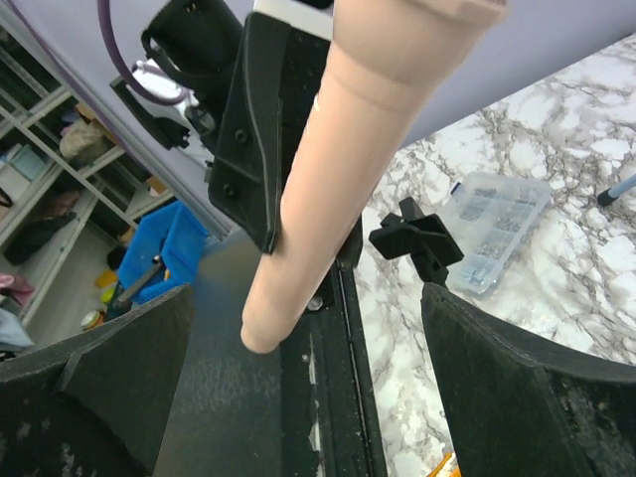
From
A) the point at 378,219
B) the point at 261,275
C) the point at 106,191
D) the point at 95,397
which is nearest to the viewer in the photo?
the point at 95,397

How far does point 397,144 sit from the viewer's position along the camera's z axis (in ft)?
0.444

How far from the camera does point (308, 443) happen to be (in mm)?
535

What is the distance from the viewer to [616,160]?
1.904 feet

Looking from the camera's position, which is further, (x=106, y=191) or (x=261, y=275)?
(x=106, y=191)

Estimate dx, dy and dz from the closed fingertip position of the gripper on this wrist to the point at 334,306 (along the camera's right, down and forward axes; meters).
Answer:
(0.029, 0.094, 0.528)

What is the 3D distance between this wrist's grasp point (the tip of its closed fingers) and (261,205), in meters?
0.045

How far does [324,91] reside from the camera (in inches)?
4.98

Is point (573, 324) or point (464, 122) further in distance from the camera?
point (464, 122)

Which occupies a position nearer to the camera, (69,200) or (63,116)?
(63,116)

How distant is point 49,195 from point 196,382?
2574 mm

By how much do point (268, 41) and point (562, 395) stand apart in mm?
187

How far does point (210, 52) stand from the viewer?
0.833 feet

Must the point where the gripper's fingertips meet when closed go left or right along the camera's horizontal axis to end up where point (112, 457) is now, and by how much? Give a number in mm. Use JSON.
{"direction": "left", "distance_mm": 44}

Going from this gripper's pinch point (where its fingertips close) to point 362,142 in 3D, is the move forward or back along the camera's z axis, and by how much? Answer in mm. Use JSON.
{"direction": "back", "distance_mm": 22}

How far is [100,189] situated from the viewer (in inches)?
100.63

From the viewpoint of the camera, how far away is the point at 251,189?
0.192 m

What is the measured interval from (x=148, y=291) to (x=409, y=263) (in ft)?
2.075

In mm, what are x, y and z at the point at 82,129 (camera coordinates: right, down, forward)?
(-1347, -632, 2179)

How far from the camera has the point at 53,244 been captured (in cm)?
239.4

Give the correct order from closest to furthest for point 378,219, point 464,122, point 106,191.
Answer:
point 378,219 → point 464,122 → point 106,191

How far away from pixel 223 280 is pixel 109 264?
2.221 metres

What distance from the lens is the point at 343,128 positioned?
126mm

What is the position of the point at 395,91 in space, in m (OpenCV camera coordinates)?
(0.022, -0.044, 0.115)

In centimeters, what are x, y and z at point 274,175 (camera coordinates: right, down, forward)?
(-2.0, -2.9, 16.9)

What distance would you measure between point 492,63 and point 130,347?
90.0cm

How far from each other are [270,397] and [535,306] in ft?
1.347
